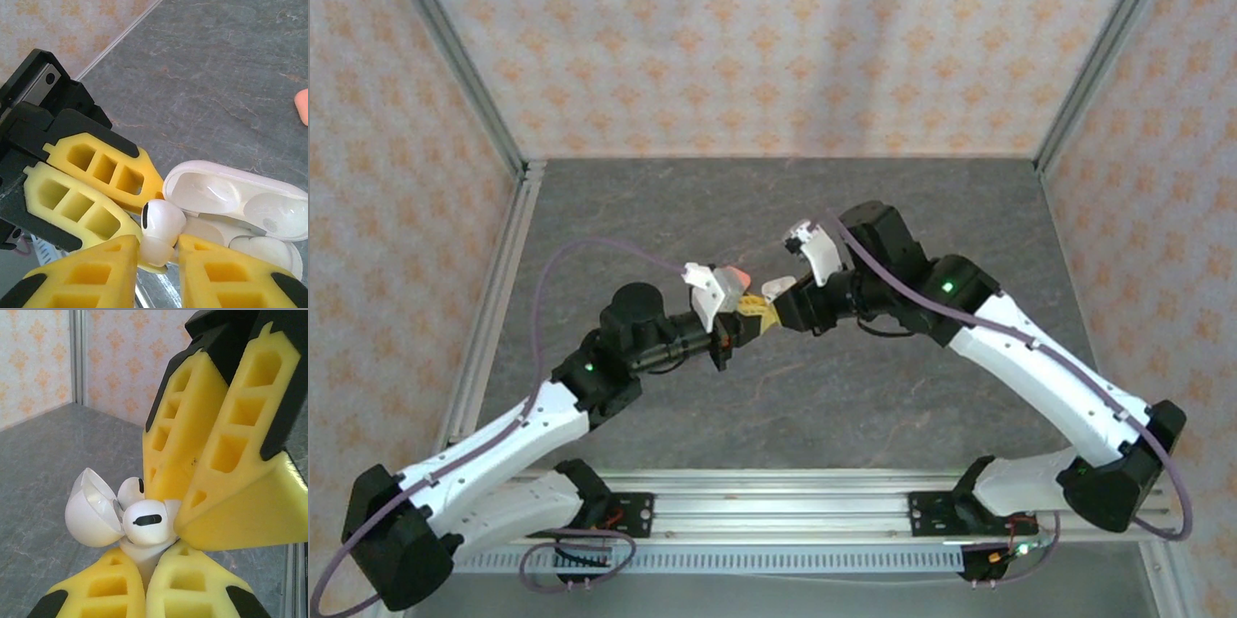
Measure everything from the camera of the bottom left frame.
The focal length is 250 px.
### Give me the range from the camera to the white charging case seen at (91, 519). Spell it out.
Seventy-eight millimetres.

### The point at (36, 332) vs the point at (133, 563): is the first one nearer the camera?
No.

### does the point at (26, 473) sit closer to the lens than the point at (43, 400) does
Yes.

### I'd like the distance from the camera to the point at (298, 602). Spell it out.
Three hundred eighty-one millimetres.

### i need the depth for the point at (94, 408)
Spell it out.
Eight hundred eighty-seven millimetres.

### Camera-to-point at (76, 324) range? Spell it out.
Seven hundred thirty-five millimetres.

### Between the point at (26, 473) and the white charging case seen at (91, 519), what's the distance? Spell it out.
Five hundred nine millimetres.

